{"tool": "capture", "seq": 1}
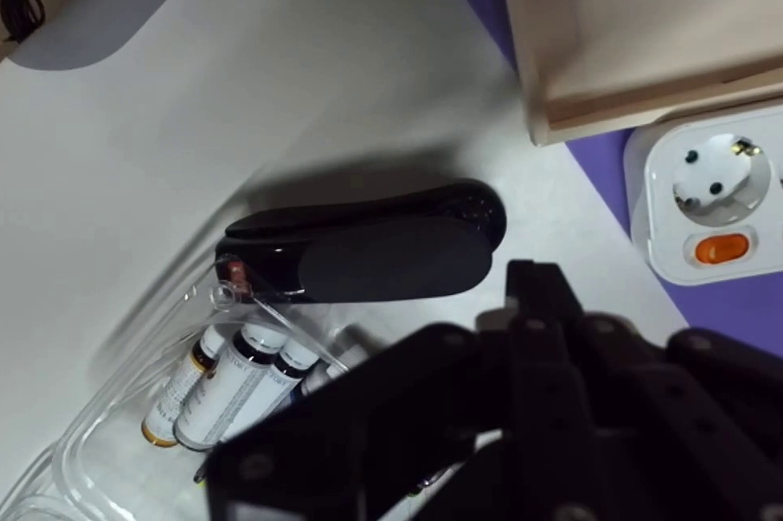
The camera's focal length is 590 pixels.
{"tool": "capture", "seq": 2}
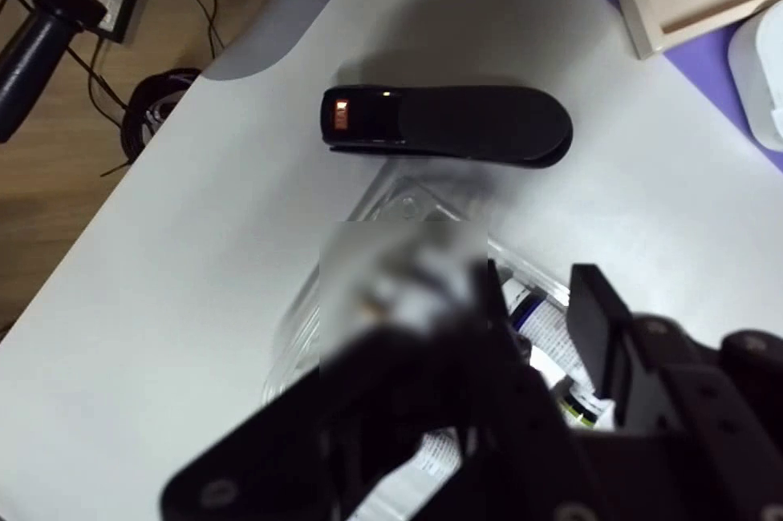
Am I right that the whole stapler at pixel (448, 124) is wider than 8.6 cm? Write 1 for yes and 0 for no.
0
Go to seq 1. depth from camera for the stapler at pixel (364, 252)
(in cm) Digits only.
24.3
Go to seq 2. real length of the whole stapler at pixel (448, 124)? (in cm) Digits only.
12.9
